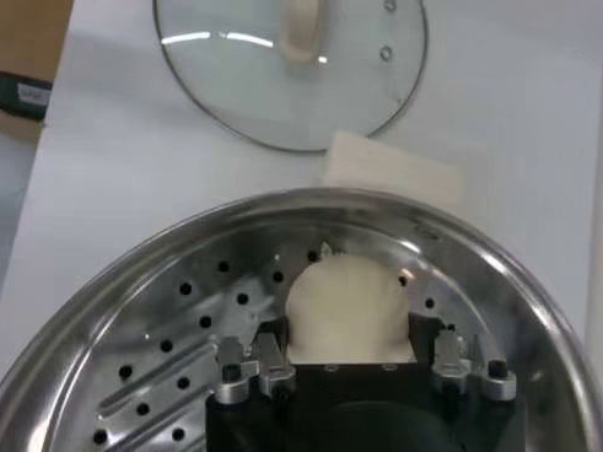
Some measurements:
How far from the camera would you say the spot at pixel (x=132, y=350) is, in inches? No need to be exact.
approximately 9 in
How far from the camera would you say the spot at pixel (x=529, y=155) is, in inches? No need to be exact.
approximately 17 in
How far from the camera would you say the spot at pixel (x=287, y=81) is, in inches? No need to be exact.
approximately 16 in
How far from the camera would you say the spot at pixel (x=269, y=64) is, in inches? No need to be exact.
approximately 16 in
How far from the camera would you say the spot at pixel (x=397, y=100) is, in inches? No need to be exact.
approximately 16 in
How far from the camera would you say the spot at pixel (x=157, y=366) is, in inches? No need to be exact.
approximately 9 in
